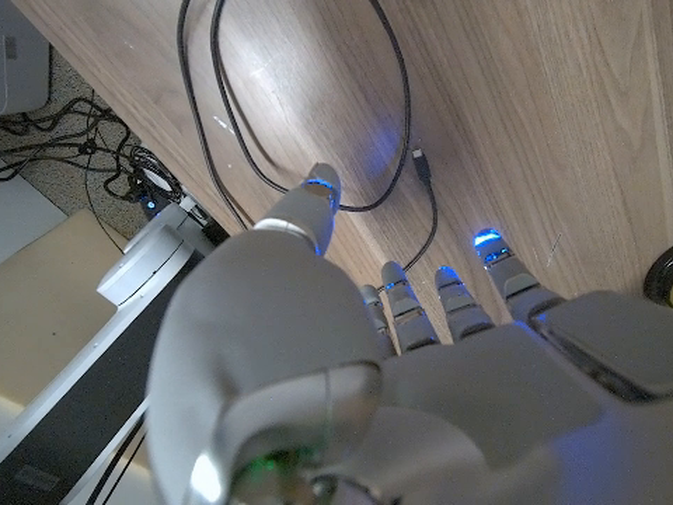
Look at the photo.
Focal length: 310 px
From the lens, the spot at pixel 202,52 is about 0.247 meters away.
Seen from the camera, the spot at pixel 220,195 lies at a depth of 0.288 meters.
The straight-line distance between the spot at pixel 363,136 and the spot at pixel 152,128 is 0.178 meters.
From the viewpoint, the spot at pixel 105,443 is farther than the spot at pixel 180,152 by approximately 0.181 meters.
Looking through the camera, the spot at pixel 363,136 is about 0.279 meters away.
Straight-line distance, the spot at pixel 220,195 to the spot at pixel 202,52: 0.102 meters.
